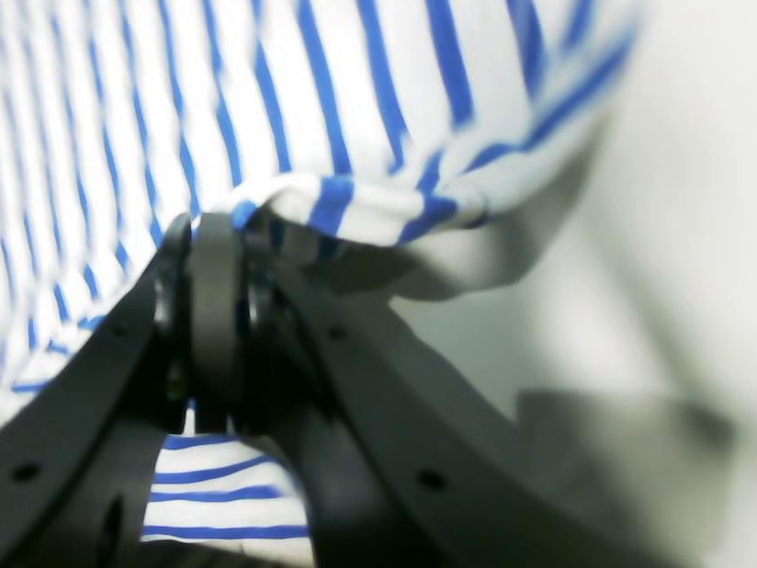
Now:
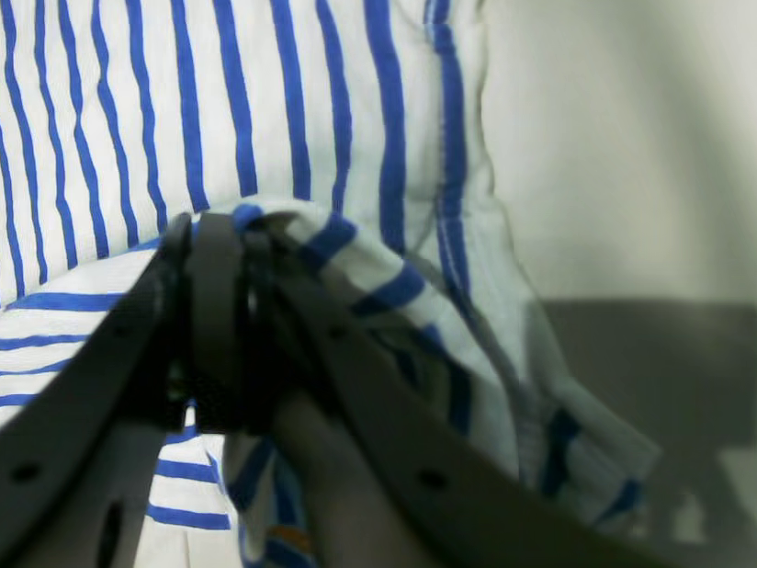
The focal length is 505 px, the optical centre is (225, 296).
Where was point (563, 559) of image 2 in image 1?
on the gripper
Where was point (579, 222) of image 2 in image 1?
out of view
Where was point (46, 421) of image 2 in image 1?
on the gripper
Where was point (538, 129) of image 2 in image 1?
out of view
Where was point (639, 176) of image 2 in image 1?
out of view
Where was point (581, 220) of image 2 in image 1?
out of view
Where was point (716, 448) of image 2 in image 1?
out of view
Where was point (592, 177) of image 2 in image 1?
out of view
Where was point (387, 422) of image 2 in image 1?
on the gripper
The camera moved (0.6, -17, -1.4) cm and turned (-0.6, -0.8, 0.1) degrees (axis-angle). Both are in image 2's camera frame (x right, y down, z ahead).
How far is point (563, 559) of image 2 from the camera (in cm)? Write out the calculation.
In image 1: it moves with the camera, so can't triangulate
Estimated depth ≈ 4.9 cm
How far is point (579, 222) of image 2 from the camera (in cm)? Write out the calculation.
In image 1: out of view, so can't triangulate
Estimated depth ≈ 12.4 cm
